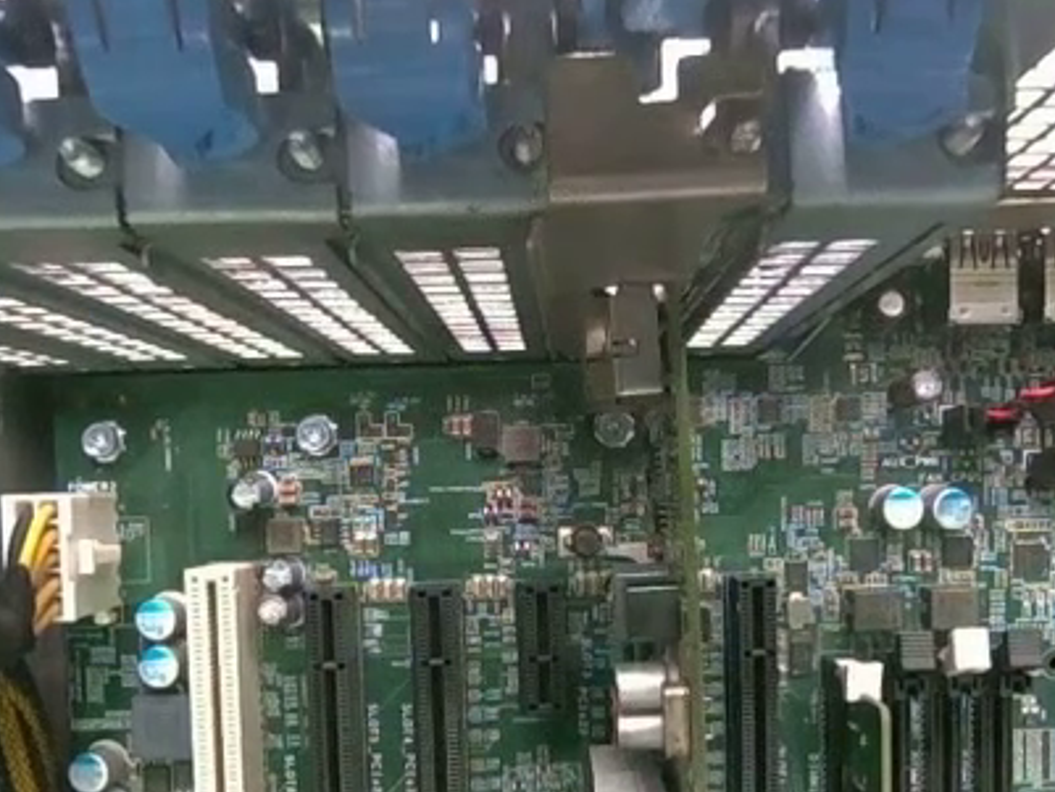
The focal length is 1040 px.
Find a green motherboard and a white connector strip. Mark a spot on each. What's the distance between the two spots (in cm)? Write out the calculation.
Green motherboard: pixel (474, 511), depth ≈ 20.6 cm
White connector strip: pixel (222, 656), depth ≈ 19.3 cm
Gap across the image ≈ 5.3 cm
Depth gap = 20.6 - 19.3 = 1.3 cm
Straight-line distance = sqrt(gap across the image^2 + depth gap^2) = sqrt(5.3^2 + 1.3^2) = 5.5 cm
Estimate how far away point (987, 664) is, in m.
0.191
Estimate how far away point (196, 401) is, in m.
0.204
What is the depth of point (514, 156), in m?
0.097
